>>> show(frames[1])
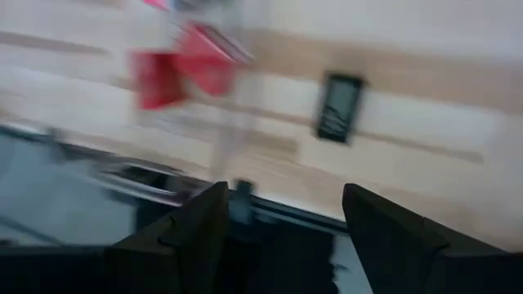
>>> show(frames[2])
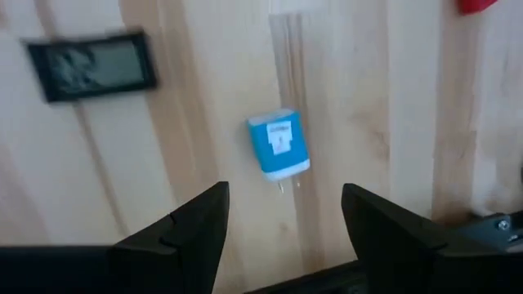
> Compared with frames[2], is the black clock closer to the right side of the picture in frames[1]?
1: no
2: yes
2
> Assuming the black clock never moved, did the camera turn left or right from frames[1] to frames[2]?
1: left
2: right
2
